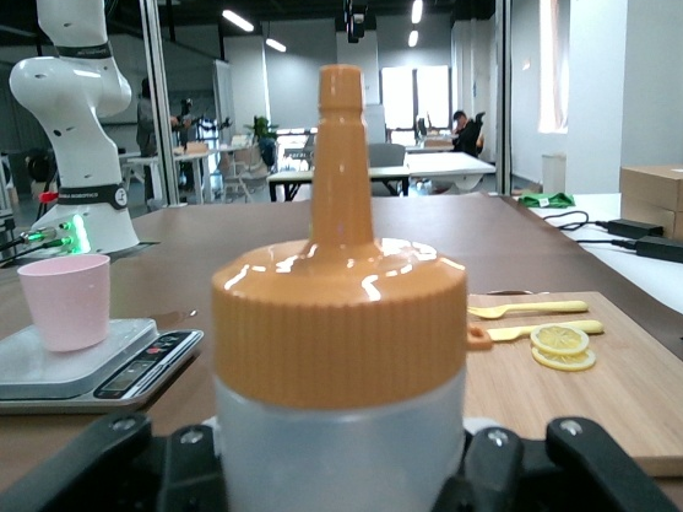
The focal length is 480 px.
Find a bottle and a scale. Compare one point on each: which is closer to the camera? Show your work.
Bottle: at (339, 340), depth: about 7.7 cm
Scale: at (86, 364), depth: about 44.1 cm
Comparison: 7.7 < 44.1
Closer: bottle
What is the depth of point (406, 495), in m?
0.083
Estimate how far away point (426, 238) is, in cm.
105.0
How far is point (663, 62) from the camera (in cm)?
270.9
